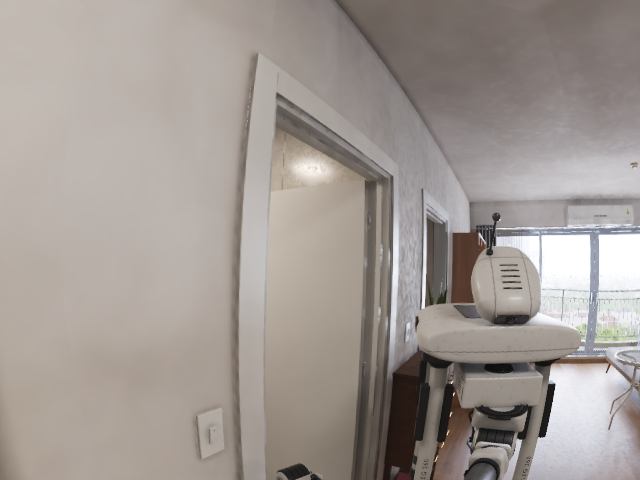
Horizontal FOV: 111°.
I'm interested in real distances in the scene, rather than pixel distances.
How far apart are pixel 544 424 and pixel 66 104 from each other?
1.292 metres

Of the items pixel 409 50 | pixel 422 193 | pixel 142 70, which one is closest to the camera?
pixel 142 70

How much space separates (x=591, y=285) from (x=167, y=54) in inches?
236.84

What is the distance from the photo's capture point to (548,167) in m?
3.026

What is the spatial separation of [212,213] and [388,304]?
3.723 feet

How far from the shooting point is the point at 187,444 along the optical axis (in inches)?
22.22

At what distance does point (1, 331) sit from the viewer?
296 mm

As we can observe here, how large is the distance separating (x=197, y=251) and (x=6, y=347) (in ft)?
1.339

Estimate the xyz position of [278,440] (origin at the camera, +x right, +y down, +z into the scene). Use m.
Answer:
(-0.260, 1.258, 1.793)

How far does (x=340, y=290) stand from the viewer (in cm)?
164.9

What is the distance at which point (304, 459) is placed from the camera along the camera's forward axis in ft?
5.501

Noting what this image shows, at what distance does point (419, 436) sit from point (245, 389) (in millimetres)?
491

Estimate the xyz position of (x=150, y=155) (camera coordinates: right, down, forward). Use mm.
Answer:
(-308, -154, 532)

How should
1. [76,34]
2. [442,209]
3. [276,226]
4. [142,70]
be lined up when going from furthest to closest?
[442,209]
[276,226]
[142,70]
[76,34]

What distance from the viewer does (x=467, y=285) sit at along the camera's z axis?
3.262 metres

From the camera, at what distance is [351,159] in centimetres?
131.7

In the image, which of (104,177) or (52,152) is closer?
(52,152)

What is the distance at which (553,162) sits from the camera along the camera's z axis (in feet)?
9.344

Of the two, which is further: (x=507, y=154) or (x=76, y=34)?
(x=507, y=154)

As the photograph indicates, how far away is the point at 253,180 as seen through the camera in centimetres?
75.1

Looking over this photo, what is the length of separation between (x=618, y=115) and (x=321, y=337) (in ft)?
8.709

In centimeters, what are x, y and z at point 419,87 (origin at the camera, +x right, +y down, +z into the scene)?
(62.9, -96.4, 186.5)

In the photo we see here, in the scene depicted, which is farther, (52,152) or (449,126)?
(449,126)
